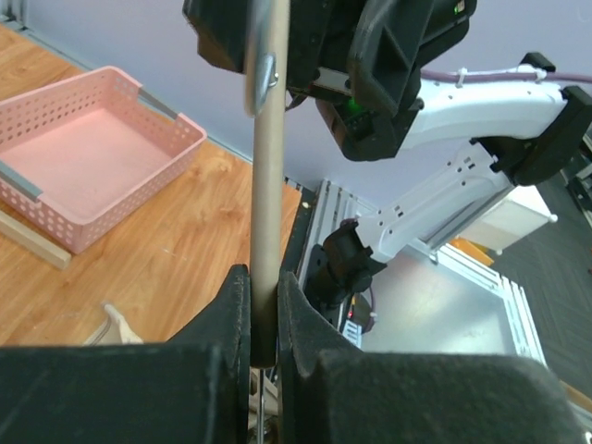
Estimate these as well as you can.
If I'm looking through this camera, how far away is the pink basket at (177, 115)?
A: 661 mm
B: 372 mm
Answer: A
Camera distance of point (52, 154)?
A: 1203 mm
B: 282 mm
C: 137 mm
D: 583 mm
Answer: D
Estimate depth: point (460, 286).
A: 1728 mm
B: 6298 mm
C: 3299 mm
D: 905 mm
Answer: D
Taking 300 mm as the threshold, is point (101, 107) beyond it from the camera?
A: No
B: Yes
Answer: B
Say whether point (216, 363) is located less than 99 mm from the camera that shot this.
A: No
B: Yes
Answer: B
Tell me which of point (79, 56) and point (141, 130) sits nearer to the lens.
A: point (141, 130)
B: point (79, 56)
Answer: A
